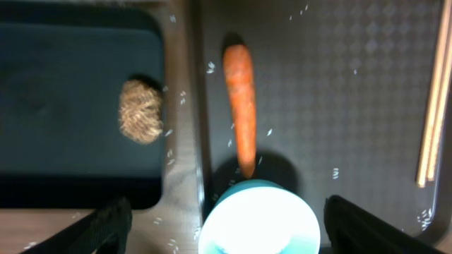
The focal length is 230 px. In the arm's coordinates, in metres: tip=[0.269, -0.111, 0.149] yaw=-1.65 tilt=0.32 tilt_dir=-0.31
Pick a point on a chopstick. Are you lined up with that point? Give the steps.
Chopstick: pixel (441, 68)
Going straight down, the gripper lands at: (216, 136)
Error right in the image ≈ 0.246 m
Error up in the image ≈ 0.076 m
Image right, in the arm's axes = (cos(yaw), sin(yaw)) = (cos(-1.65), sin(-1.65)) = (-0.079, -0.997)
Image up, in the arm's axes = (-sin(yaw), cos(yaw)) = (0.997, -0.079)
Move = error right × image right + error up × image up = 0.246 × (-0.079, -0.997) + 0.076 × (0.997, -0.079) = (0.056, -0.251) m
Goal = tip + move = (0.269, -0.111) + (0.056, -0.251) = (0.325, -0.362) m
Length of the move = √(0.056² + (-0.251)²) = 0.257 m
Lined up (within 0.02 m)? 0.257 ≥ 0.02, so no
